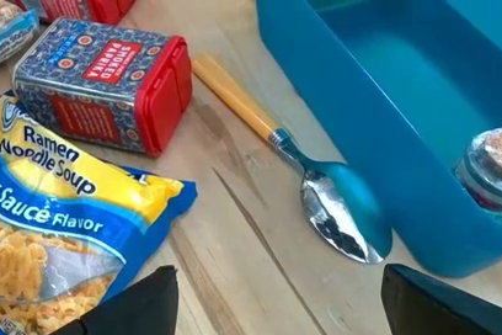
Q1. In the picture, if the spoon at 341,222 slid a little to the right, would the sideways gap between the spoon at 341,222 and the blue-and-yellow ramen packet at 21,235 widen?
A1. yes

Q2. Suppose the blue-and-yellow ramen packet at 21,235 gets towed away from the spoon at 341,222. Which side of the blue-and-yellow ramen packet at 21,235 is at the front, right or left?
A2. left

